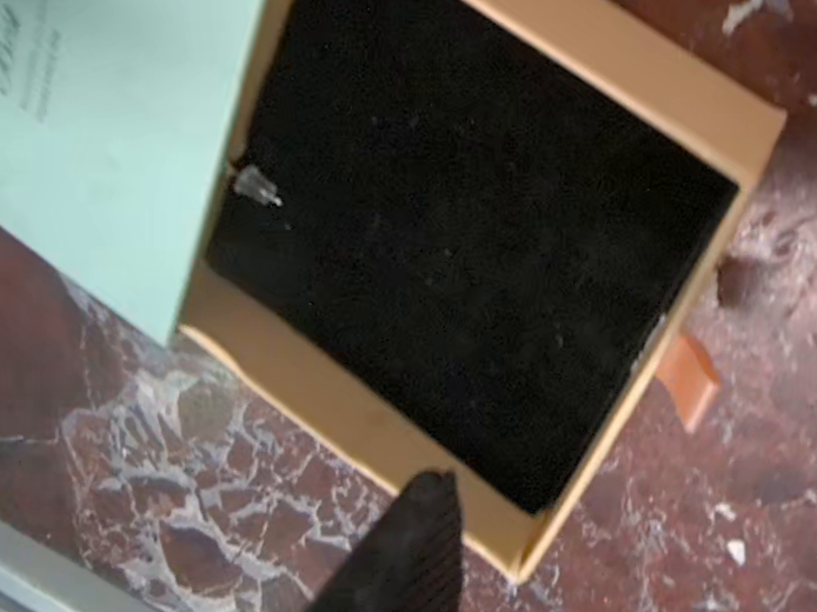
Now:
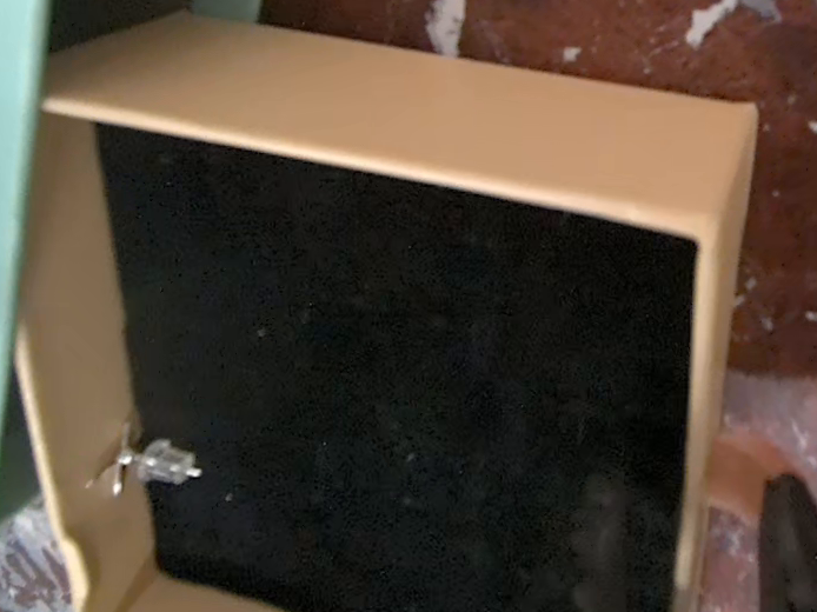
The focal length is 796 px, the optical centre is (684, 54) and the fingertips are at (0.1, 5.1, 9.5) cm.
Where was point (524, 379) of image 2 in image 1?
[556, 230]
